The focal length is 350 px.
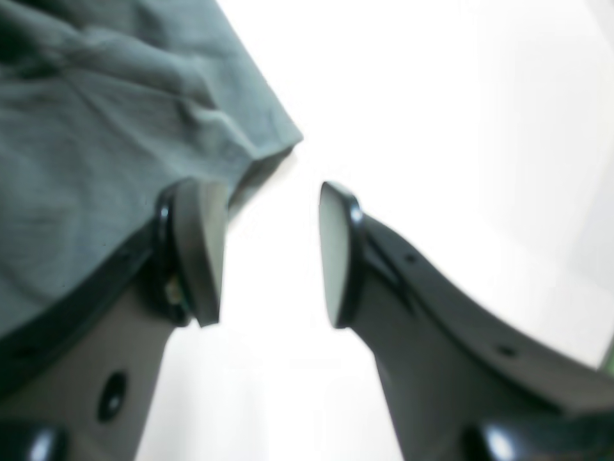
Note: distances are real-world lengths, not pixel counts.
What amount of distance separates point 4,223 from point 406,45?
0.296m

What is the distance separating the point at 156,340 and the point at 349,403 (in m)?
0.184

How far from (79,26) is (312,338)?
220 mm

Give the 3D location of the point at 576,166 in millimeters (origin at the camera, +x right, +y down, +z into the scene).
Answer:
(274, -65, 388)

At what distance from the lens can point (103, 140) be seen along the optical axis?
172mm

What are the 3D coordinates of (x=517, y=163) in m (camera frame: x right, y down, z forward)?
(0.190, -0.061, 0.341)

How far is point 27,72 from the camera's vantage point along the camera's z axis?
0.519ft

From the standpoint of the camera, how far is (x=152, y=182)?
0.181 meters

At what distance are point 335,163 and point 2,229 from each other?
19.2cm

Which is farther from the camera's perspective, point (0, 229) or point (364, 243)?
point (0, 229)

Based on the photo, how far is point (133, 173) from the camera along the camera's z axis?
0.584ft

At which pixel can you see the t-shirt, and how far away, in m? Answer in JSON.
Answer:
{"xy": [20, 161], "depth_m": 0.153}

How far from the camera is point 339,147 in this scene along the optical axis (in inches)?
9.73

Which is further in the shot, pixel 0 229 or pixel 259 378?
pixel 259 378

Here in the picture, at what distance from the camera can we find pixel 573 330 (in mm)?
356

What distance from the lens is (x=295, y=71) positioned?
23.5 cm

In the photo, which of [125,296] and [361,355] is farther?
[361,355]

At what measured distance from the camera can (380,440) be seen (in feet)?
0.802
